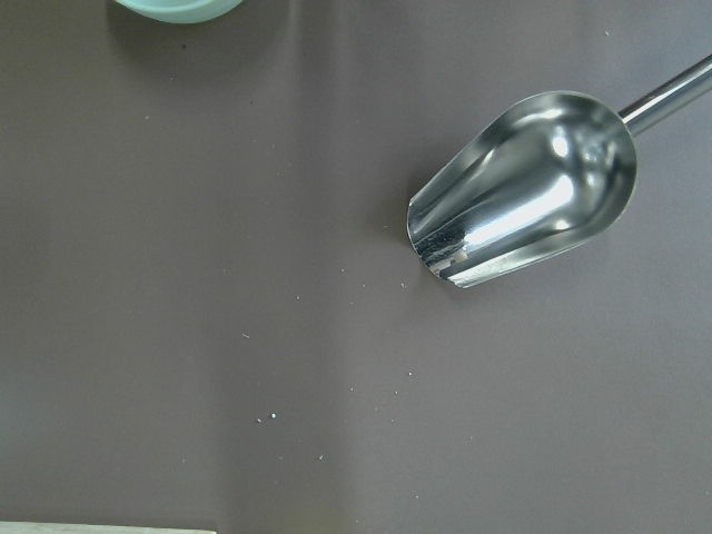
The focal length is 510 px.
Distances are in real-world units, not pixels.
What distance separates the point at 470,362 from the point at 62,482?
311mm

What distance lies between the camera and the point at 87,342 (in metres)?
0.377

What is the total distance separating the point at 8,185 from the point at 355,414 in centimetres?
30.7

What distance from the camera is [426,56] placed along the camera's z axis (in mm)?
363

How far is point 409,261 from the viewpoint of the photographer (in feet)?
1.192

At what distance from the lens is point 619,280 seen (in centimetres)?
35.4

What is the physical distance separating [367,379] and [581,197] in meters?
0.188

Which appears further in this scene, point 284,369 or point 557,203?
point 284,369

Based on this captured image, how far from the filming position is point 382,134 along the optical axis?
36.5 centimetres

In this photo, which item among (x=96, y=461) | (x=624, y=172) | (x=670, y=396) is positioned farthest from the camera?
(x=96, y=461)

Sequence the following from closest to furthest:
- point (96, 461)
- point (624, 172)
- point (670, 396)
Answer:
point (624, 172) < point (670, 396) < point (96, 461)

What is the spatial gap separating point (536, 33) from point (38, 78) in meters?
0.364

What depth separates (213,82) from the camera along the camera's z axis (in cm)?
37.3

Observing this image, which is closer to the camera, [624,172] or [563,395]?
[624,172]

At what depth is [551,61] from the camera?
1.174 ft

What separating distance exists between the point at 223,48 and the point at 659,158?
316mm

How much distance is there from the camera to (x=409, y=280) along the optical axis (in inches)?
14.29

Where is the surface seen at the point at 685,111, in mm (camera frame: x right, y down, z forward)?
(225, -105, 352)

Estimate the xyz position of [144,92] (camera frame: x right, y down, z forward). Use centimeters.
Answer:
(-15.6, -12.6, 37.6)

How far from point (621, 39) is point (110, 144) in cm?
37.0

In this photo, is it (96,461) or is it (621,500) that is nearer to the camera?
(621,500)

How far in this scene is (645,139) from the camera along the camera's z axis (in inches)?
13.91

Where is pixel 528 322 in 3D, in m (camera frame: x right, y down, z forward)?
(0.119, 0.039, 0.358)
